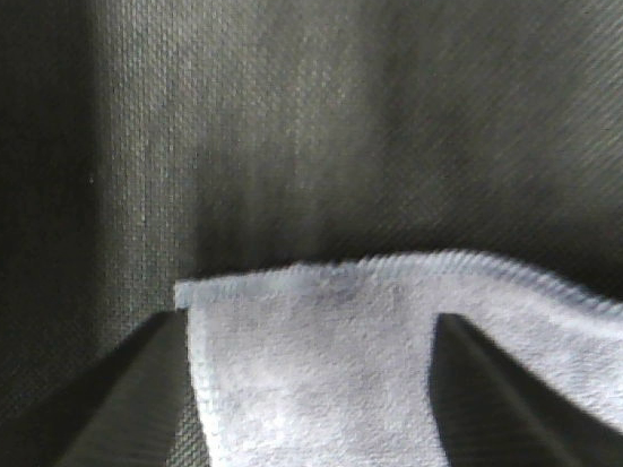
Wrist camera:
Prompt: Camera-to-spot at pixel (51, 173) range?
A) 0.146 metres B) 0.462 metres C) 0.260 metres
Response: A

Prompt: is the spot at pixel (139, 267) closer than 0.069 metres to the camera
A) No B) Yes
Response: A

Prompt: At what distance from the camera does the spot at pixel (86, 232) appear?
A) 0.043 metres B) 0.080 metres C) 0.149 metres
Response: C

